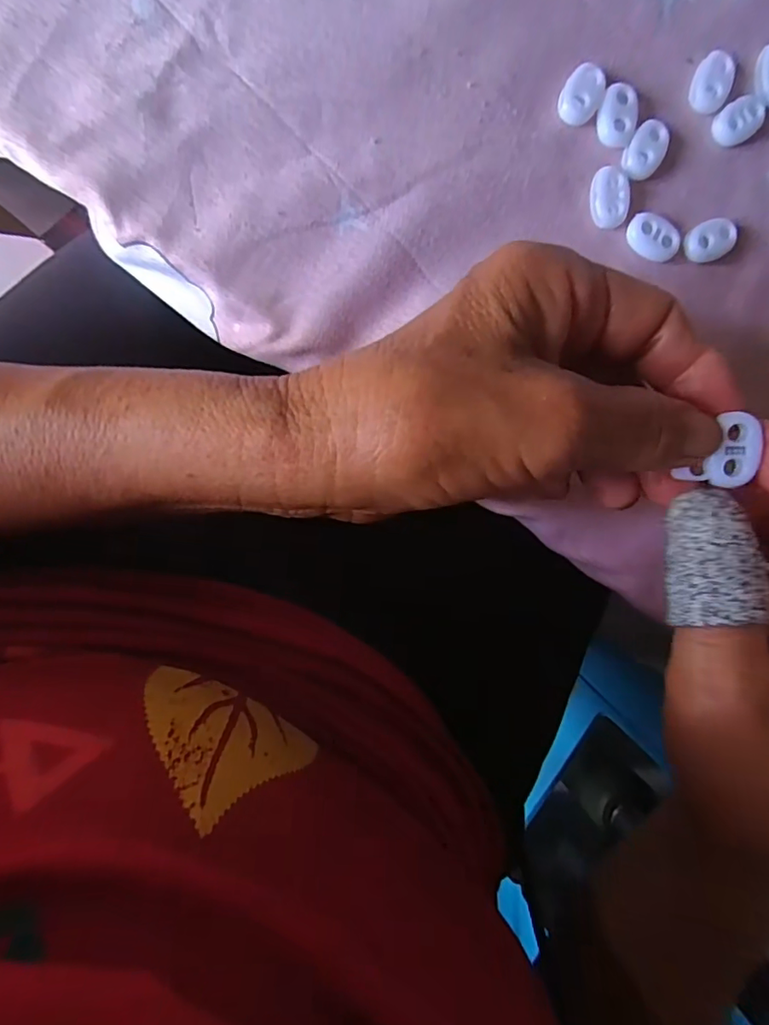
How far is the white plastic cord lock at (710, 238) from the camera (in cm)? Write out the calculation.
Edge pixels: (683, 241), (737, 241)
True span ≈ 2.2 cm
Apparent span = 737 - 683 = 54 px
Focal length ≈ 530 px
Distance from the camera = focal length × true span / apparent span = 530 × 2.2 / 54 = 21.6 cm
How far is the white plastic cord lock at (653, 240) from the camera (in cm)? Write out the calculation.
Edge pixels: (625, 237), (680, 237)
True span ≈ 2.2 cm
Apparent span = 680 - 625 = 55 px
Distance from the camera = focal length × true span / apparent span = 530 × 2.2 / 55 = 21.2 cm
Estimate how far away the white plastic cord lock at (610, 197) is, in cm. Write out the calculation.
Edge pixels: (609, 165), (609, 230)
True span ≈ 2.6 cm
Apparent span = 230 - 165 = 65 px
Distance from the camera = focal length × true span / apparent span = 530 × 2.6 / 65 = 21.2 cm
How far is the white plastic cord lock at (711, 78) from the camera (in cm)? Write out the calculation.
Edge pixels: (724, 51), (700, 114)
True span ≈ 2.7 cm
Apparent span = √((724 - 700)² + (114 - 51)²) = 67 px
Distance from the camera = focal length × true span / apparent span = 530 × 2.7 / 67 = 21.4 cm
